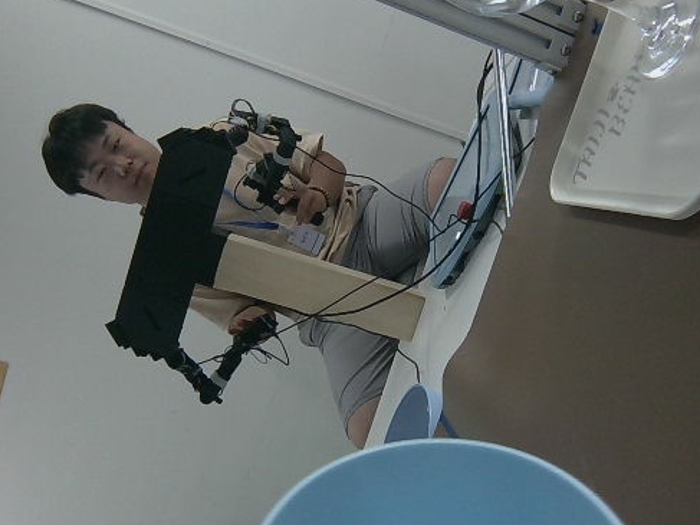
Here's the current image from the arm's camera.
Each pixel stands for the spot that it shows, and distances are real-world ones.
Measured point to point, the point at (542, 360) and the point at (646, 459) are 14.6 centimeters apart.
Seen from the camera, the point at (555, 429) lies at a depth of 42.1 centimeters.
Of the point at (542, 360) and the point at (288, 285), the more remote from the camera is the point at (288, 285).
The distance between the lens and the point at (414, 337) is 104.1 centimeters.
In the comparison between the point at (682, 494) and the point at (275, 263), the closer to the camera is the point at (682, 494).
